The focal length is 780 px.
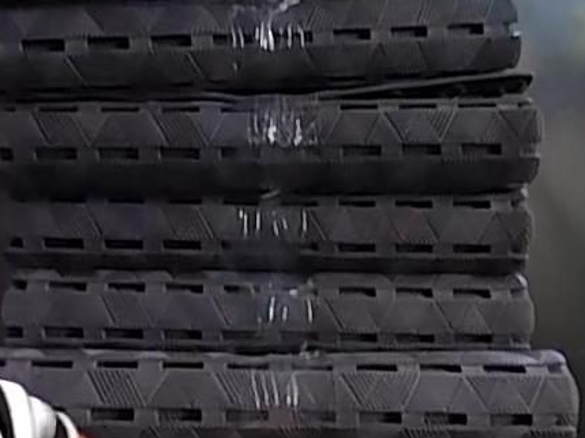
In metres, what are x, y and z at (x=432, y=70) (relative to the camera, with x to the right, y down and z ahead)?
(0.106, -0.112, 0.601)

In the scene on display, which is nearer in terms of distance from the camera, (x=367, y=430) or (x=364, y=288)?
(x=367, y=430)

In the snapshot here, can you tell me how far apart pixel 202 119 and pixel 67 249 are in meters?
0.141

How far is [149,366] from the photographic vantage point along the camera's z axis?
52.5cm

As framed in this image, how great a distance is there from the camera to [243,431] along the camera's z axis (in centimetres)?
51.1

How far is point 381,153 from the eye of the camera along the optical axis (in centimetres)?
56.7

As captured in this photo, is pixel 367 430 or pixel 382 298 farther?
pixel 382 298

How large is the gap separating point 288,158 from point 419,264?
13.5 centimetres

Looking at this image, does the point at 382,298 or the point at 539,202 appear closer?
the point at 382,298

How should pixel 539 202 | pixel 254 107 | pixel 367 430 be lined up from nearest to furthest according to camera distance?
pixel 367 430
pixel 254 107
pixel 539 202

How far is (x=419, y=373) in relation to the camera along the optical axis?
0.536m

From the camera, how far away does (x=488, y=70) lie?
609 mm

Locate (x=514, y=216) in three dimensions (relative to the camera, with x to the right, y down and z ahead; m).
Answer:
(0.168, -0.002, 0.602)

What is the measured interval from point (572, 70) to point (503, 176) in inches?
23.91

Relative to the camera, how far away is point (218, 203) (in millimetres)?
594

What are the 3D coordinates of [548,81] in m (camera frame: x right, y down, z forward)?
(0.356, -0.191, 1.116)

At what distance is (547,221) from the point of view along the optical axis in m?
1.030

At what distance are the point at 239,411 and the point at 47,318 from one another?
168 mm

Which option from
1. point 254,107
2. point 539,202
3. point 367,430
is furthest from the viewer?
point 539,202

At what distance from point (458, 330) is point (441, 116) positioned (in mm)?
159

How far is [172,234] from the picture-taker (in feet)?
1.971

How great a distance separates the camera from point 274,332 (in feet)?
1.946

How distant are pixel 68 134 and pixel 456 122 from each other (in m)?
0.281
